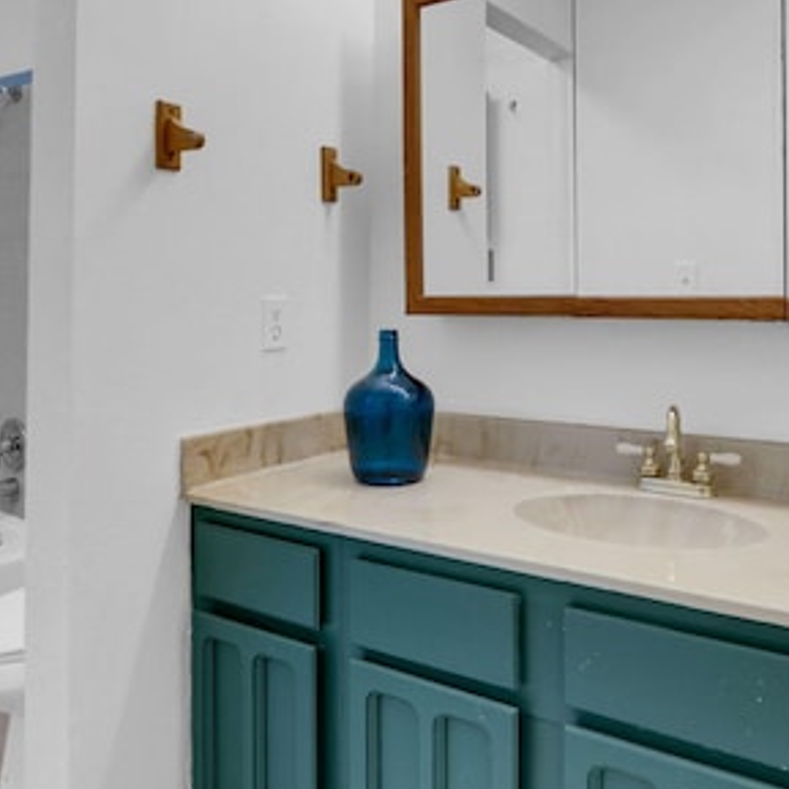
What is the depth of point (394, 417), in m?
1.546
